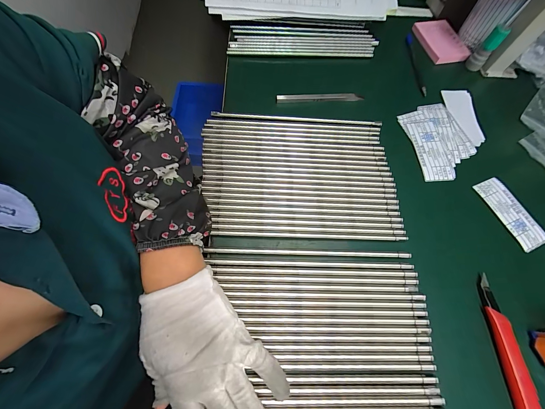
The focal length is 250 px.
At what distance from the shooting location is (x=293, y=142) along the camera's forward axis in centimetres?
33.7

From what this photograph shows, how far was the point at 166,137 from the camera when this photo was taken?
25.0cm

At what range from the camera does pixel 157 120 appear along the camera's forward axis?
0.245m

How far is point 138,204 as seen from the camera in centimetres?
22.6

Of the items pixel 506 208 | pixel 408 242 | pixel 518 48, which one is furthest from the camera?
pixel 518 48

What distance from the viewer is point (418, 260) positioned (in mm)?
282

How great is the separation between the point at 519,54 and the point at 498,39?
45 mm

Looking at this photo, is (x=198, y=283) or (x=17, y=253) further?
(x=198, y=283)

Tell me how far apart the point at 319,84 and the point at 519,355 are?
0.467 m

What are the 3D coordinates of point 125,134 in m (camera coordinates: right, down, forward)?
(-0.137, -0.065, 0.231)

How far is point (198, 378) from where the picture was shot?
0.672ft

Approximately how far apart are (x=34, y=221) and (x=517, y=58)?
0.650m

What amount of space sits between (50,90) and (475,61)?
57.8 centimetres

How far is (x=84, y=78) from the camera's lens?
18.7cm

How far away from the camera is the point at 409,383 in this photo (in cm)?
23.6

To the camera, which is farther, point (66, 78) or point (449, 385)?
point (449, 385)

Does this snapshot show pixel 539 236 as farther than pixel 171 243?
Yes

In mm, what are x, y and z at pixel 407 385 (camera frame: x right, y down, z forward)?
(128, 172, 235)

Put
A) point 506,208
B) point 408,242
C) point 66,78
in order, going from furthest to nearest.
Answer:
point 506,208 → point 408,242 → point 66,78

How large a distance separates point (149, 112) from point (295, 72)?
29.6 cm

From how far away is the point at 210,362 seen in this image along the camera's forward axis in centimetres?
20.6

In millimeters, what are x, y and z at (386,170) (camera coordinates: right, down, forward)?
(152, -46, 330)

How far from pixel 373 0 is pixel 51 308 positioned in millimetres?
558
